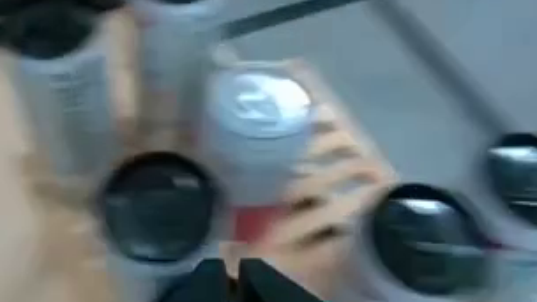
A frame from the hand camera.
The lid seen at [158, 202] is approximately 5 cm in width.
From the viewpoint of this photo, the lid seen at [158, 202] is 24 cm away.
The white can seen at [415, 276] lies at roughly 23 cm from the camera.
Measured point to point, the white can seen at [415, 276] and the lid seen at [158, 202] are 11 cm apart.
